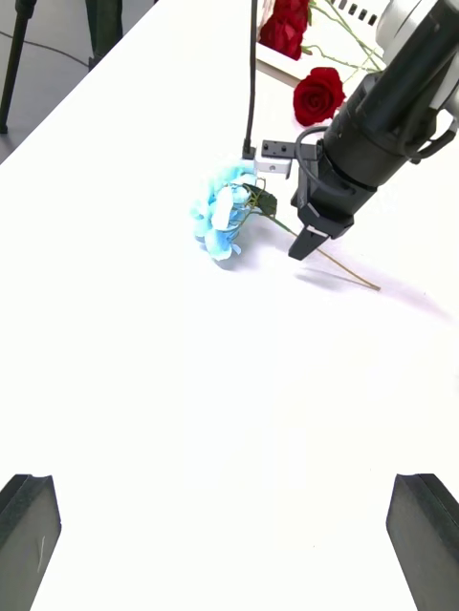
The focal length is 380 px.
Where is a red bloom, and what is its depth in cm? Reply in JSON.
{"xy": [319, 96], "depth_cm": 65.7}
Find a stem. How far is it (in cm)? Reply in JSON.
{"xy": [375, 287], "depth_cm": 56.9}
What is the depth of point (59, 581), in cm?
31.3
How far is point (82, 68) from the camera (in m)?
1.72
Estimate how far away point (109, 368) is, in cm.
40.3
